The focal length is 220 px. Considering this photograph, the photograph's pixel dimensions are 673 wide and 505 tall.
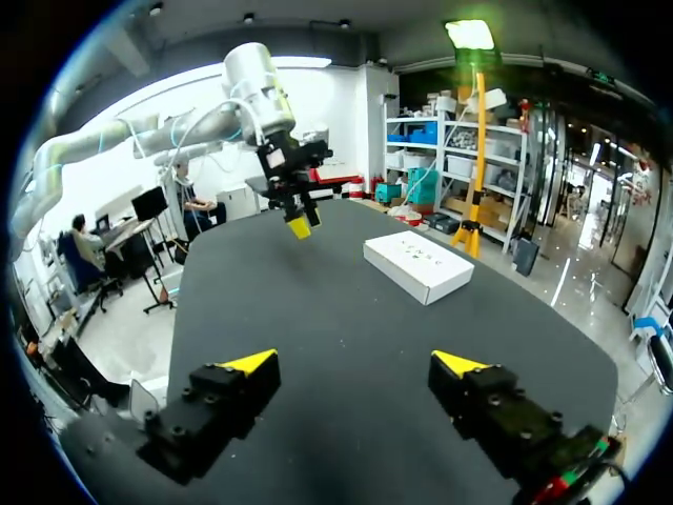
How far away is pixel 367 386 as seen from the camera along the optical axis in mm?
249

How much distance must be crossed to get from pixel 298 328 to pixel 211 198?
322.4 centimetres

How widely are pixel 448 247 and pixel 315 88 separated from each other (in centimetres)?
351.1

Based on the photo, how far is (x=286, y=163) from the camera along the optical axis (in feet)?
1.045

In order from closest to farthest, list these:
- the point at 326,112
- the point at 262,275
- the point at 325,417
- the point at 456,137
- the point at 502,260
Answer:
the point at 325,417
the point at 262,275
the point at 502,260
the point at 456,137
the point at 326,112

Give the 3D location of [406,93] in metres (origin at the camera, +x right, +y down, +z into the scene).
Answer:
(0.931, -3.017, 2.782)

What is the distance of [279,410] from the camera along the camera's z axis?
216 mm

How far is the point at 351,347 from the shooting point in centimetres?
30.4

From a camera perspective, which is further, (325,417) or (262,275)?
(262,275)

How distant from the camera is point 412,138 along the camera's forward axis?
2791 mm

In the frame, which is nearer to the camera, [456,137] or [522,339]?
[522,339]

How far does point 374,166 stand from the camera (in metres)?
3.483

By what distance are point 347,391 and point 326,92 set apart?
152.12 inches

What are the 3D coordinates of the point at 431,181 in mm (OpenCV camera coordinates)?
(1058, -1171, 2624)

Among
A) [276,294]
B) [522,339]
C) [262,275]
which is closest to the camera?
[522,339]

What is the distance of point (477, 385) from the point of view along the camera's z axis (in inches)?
2.41

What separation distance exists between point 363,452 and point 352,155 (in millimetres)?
3945

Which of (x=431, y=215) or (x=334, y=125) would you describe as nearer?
(x=431, y=215)

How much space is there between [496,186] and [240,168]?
11.037 ft

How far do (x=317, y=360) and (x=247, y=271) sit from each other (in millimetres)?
305

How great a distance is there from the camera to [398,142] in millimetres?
3028

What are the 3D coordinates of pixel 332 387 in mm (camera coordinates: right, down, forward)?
(-24, 148, 249)

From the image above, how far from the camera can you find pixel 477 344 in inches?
11.41
